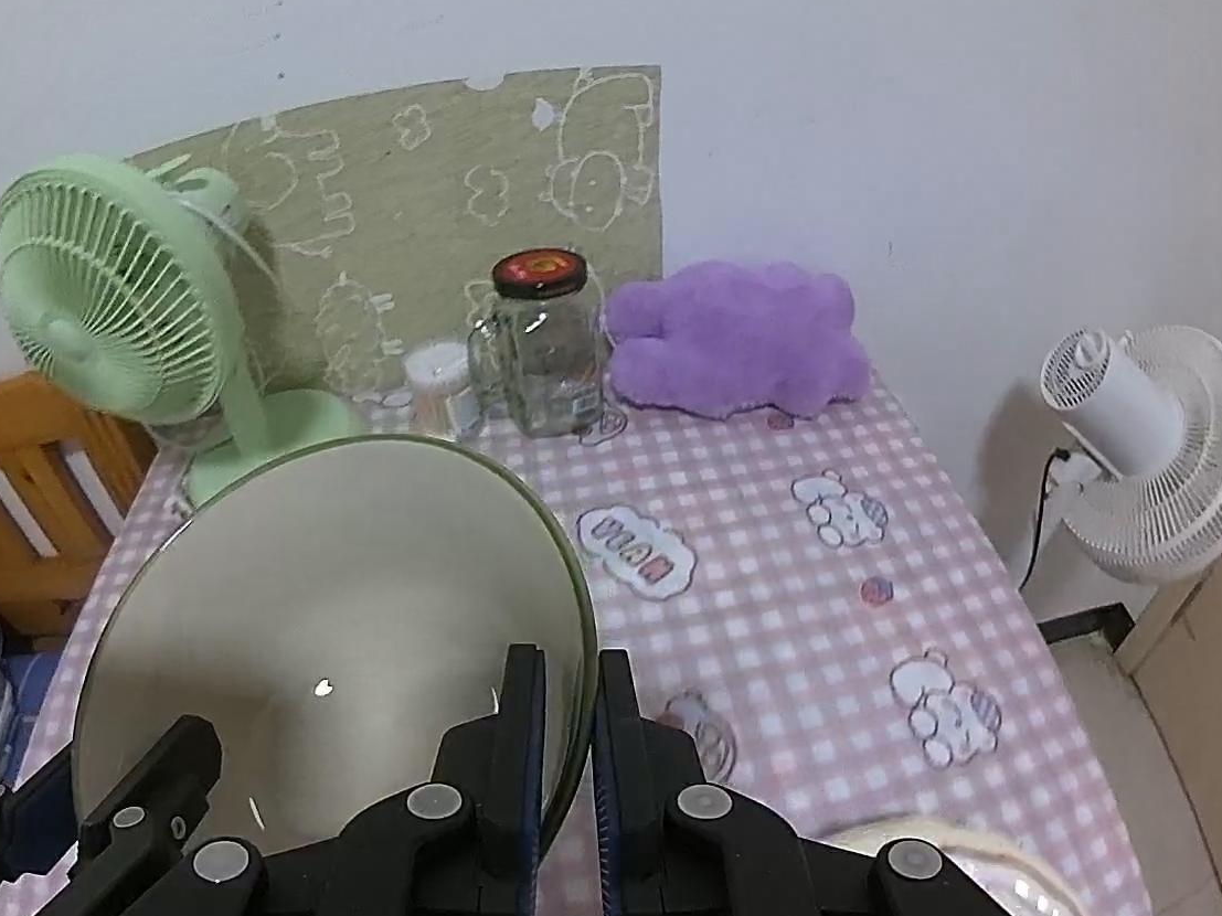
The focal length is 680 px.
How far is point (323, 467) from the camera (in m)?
0.15
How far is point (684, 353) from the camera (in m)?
0.54
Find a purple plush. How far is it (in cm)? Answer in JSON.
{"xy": [711, 340], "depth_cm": 53.4}
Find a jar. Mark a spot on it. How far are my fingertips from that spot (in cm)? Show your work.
Where the fingertips would meet: pixel (567, 684), depth ≈ 12.9 cm
Jar: pixel (533, 350), depth ≈ 50.7 cm
Ahead = object depth - fingertip depth = 50.7 - 12.9 = 37.8 cm
Right of the fingertips ≈ -2.2 cm
Down from the fingertips ≈ -14.8 cm
Total distance = √(ahead² + right² + down²) = √(37.8² + (-2.2)² + (-14.8)²) = 40.7 cm
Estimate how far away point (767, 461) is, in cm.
52.1
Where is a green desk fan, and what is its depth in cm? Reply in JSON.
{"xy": [110, 276], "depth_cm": 31.3}
